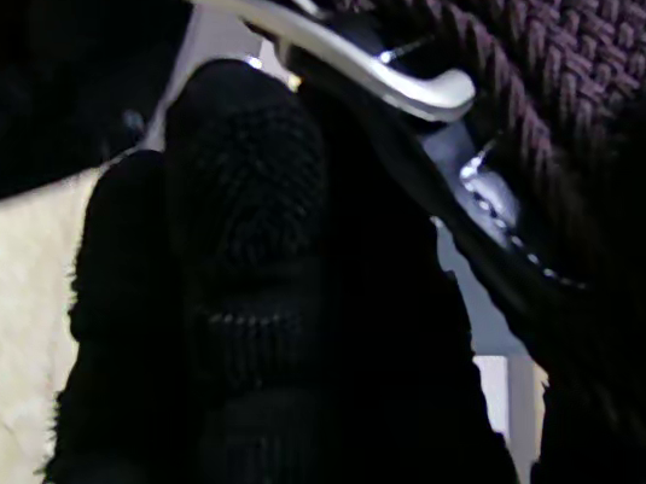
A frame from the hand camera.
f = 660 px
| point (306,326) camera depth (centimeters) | 9 |
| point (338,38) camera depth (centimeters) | 9 |
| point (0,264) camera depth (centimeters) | 40 |
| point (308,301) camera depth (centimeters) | 9 |
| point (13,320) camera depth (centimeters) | 41 |
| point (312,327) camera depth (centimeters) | 9 |
